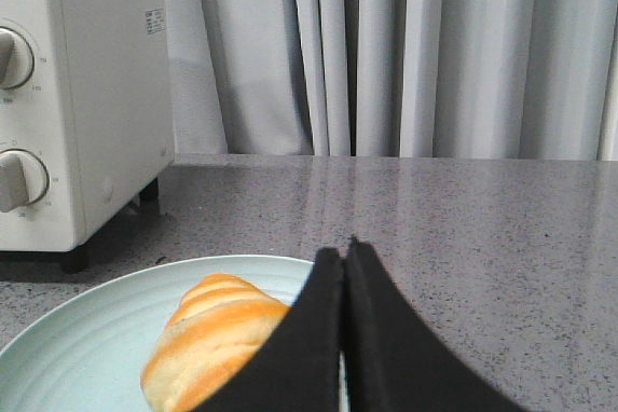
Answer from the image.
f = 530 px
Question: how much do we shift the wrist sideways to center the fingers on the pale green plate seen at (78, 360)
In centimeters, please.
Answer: Probably 13.6 cm to the left.

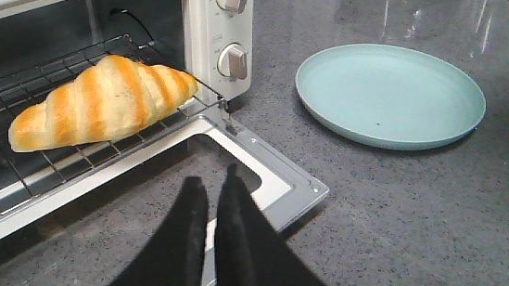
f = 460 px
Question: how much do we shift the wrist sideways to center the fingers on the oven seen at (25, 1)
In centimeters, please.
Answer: Probably 12.2 cm to the left.

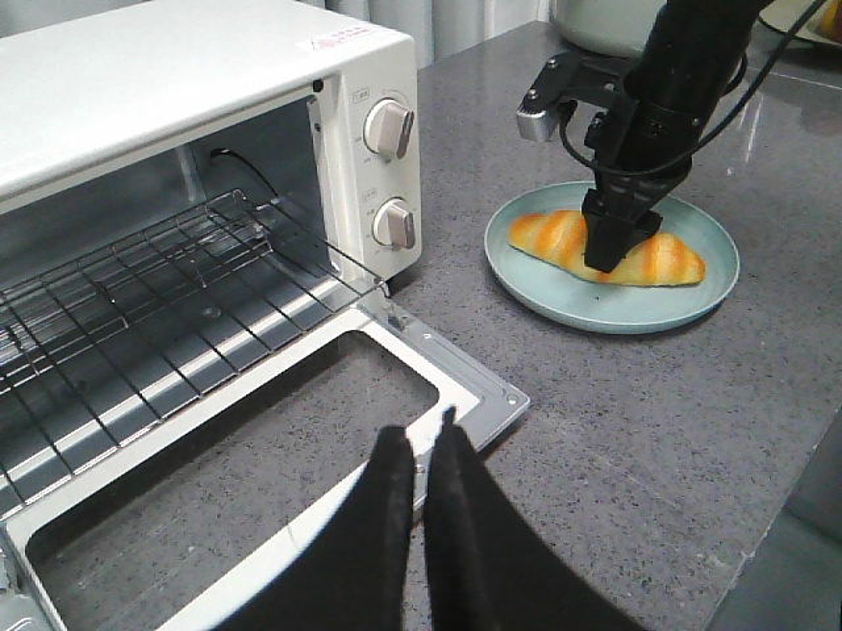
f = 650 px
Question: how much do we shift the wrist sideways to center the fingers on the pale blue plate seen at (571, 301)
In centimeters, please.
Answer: Probably 12.2 cm to the right.

